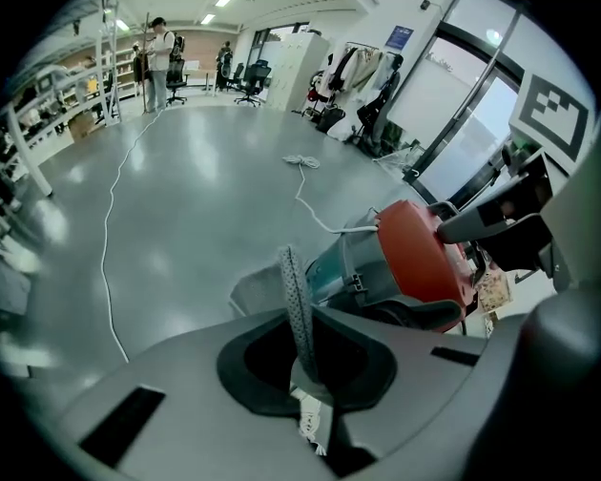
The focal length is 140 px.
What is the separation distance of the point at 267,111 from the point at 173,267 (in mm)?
2352

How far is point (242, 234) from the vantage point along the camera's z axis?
53.1cm

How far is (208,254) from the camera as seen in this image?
444 mm

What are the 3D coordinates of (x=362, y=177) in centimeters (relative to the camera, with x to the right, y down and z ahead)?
(59.3, -61.2, 126.7)

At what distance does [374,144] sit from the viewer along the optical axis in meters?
1.789

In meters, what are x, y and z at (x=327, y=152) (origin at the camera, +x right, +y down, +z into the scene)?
(0.277, -0.901, 1.326)

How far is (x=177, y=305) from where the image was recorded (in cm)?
33.0

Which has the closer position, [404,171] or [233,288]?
[233,288]

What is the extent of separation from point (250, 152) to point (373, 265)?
101.4 cm

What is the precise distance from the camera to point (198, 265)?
0.413m

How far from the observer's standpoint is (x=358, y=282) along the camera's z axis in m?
0.191

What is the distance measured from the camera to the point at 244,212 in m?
0.585

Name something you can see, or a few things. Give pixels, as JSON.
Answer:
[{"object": "thin grey mesh-textured strip", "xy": [293, 277]}]

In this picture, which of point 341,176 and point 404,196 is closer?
point 341,176

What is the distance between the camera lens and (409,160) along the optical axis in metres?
1.794

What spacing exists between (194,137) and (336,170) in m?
1.131

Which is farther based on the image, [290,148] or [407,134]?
[407,134]

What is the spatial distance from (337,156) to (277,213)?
3.779 feet
